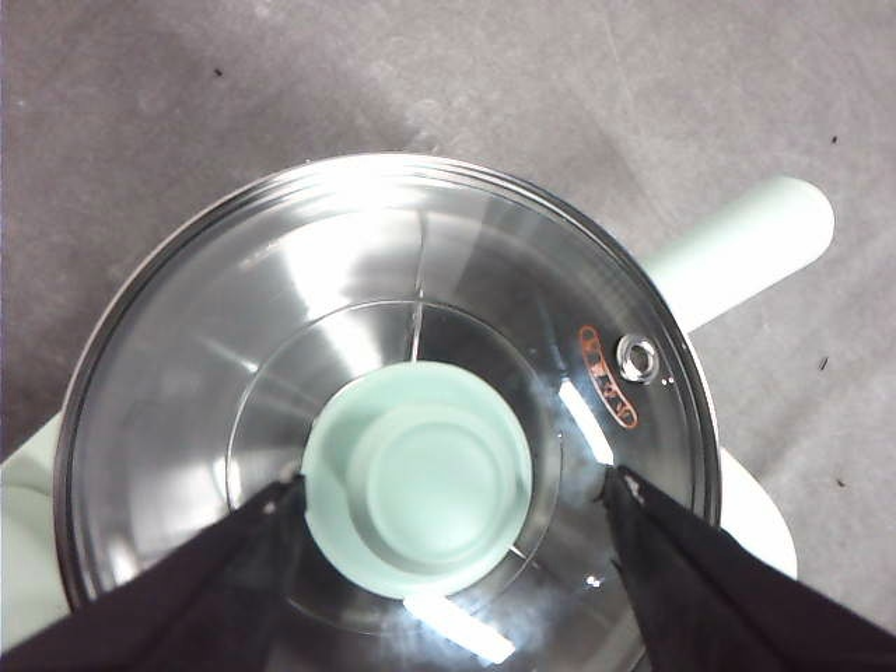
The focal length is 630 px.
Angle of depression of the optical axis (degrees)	79
